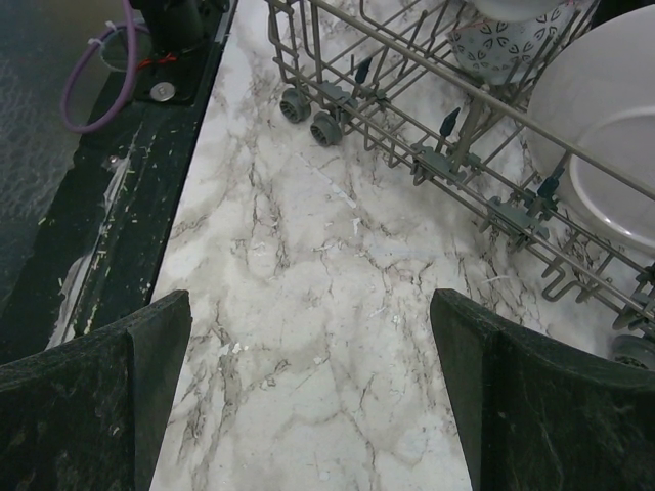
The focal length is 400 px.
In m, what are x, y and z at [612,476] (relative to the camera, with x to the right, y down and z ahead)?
(0.044, 0.035, 0.062)

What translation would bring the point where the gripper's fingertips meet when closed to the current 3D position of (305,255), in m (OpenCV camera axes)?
(-0.015, -0.011, 0.218)

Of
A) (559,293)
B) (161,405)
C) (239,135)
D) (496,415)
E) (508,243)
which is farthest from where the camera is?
(239,135)

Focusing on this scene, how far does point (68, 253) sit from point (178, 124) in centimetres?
17.6

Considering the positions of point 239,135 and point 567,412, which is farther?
point 239,135

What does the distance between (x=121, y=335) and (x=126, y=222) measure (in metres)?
0.329

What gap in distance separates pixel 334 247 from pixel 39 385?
30.6cm

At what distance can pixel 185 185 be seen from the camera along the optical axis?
1.334 feet

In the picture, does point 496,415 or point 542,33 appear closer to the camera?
point 496,415

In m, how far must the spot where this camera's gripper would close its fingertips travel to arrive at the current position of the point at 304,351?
0.192

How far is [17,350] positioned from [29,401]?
345 mm

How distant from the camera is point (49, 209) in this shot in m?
0.396

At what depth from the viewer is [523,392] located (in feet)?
0.269

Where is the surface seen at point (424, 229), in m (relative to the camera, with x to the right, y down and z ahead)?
(0.088, -0.017, 0.375)

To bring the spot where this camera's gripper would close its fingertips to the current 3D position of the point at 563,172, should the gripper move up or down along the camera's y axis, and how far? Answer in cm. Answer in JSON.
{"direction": "up", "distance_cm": 6.9}

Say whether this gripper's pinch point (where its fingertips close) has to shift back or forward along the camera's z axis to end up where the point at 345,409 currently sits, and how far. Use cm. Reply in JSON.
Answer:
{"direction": "forward", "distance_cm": 15.9}

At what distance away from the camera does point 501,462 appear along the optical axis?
0.093 meters

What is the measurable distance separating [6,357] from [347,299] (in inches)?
11.37

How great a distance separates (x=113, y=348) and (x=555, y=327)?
338mm

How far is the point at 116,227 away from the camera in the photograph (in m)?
0.388

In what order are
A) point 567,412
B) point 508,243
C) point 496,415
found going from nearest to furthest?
point 567,412, point 496,415, point 508,243

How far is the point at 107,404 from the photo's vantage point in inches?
3.57

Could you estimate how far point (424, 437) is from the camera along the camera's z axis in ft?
0.976

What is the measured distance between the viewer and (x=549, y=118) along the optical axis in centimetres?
25.6

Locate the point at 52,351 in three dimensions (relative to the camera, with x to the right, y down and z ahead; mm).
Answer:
(-61, 23, 88)

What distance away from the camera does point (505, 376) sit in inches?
3.56

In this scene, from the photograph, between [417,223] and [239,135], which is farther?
[239,135]
